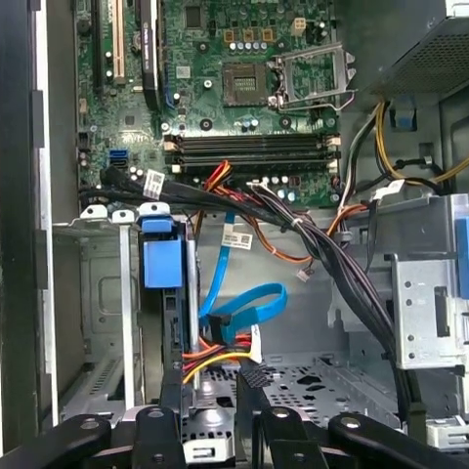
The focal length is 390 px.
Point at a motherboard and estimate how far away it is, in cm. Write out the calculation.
Pixel: (191, 85)
Endpoints: (77, 103), (341, 103)
Size in pixels = 341 - 77 = 264 px
Physical size: about 24.3 cm
Depth = focal length * physical size / size in pixels = 390 * 24.3 / 264 = 35.9 cm
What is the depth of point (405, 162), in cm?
37.6
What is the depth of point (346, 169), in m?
0.372
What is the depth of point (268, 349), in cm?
37.5
